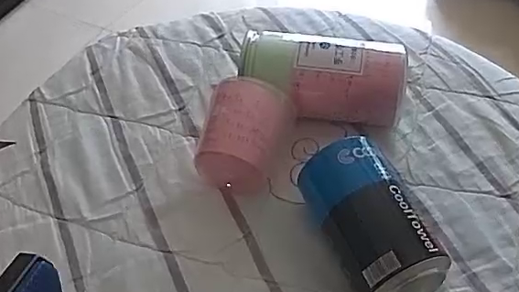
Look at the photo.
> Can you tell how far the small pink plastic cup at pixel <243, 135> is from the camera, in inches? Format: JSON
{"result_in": 15.9}
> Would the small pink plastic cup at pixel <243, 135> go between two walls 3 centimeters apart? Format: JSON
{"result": false}
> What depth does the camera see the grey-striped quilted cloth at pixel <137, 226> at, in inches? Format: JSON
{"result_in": 15.8}
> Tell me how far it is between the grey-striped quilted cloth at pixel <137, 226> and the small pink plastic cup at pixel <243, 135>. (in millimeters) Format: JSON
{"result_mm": 105}
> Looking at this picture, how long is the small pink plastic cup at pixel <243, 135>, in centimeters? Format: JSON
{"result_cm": 8.7}
